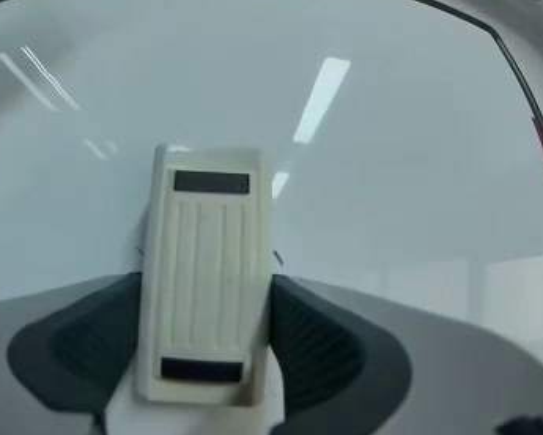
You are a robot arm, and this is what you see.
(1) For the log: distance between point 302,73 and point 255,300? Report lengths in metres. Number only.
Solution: 0.160
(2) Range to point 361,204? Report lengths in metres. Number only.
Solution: 0.149
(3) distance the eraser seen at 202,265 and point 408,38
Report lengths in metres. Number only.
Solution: 0.280
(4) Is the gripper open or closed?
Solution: The gripper is closed around a pale, ribbed object.
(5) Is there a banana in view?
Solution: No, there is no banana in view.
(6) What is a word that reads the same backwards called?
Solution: It is called a palindrome.
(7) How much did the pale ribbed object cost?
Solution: The photo can't show what it cost.
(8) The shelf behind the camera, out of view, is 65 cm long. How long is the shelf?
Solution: 65 cm.
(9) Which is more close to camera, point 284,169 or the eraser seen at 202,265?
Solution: eraser seen at 202,265
